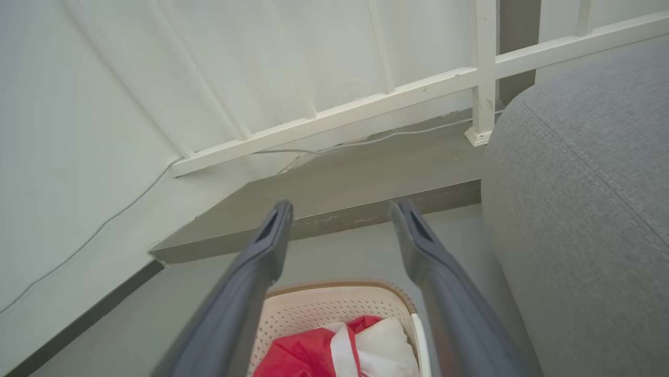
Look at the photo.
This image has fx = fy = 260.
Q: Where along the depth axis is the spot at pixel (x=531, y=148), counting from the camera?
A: About 258 mm
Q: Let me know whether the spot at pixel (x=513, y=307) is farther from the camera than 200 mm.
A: Yes
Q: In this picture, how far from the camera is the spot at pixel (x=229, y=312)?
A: About 64 mm
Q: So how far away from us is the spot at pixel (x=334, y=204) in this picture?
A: About 655 mm
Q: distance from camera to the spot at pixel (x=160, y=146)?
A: About 715 mm
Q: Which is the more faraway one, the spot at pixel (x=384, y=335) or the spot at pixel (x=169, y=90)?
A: The spot at pixel (x=169, y=90)
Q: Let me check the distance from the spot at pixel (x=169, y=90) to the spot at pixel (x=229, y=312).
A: About 819 mm
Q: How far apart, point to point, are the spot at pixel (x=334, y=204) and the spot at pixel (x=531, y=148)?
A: About 454 mm
